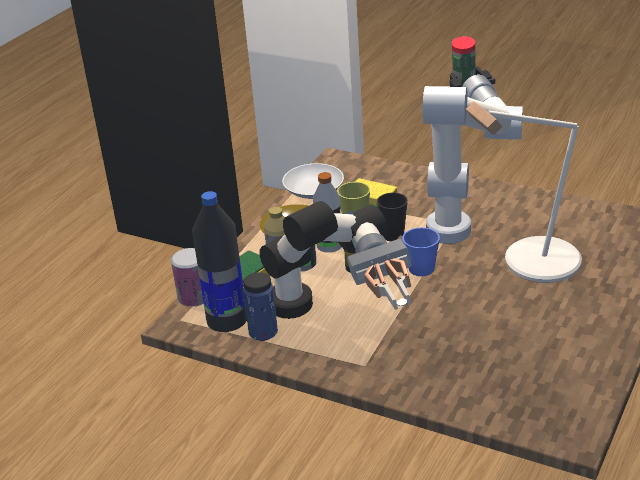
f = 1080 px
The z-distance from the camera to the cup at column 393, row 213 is 2.5 metres.
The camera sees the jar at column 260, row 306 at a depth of 2.2 metres.
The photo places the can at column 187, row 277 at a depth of 2.3 metres.
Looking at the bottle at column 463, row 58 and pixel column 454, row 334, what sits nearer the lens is pixel column 454, row 334.
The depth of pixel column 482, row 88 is 2.7 metres.
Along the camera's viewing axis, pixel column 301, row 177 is 2.8 metres out.
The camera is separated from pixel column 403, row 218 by 2.5 metres.
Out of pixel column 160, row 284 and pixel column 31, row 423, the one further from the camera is pixel column 160, row 284.
